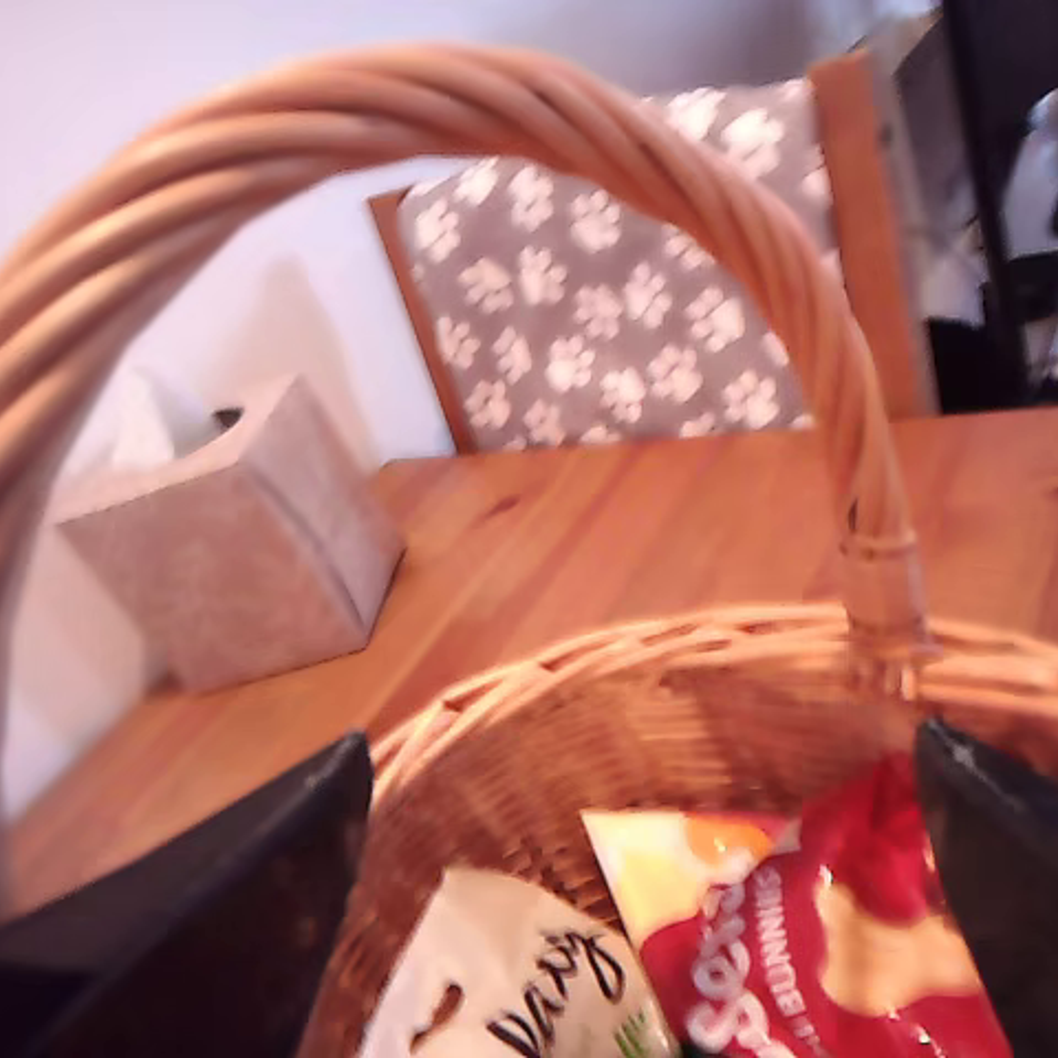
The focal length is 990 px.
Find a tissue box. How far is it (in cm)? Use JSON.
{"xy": [230, 556], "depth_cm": 50.0}
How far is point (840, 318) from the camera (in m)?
0.174
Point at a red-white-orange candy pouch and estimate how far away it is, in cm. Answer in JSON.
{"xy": [825, 937], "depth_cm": 20.2}
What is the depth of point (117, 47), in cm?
55.9
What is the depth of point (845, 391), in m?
0.178
